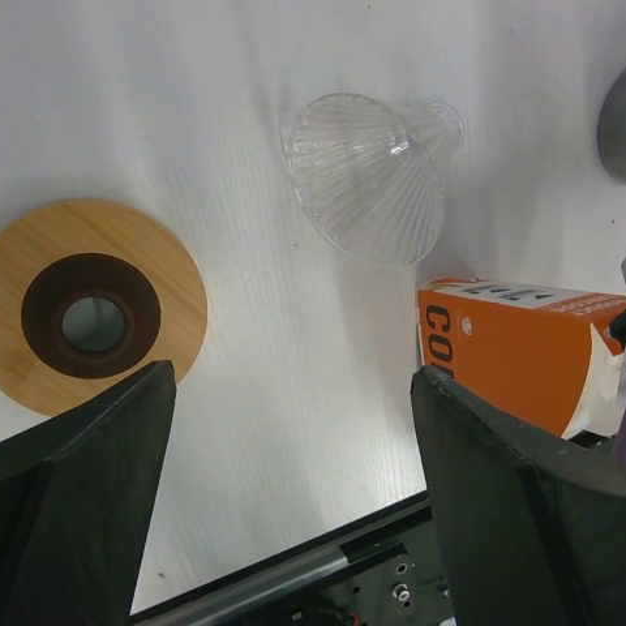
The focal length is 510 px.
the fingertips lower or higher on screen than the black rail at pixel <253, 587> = higher
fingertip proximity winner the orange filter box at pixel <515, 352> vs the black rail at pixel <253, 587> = orange filter box
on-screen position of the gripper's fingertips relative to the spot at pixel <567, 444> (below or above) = above
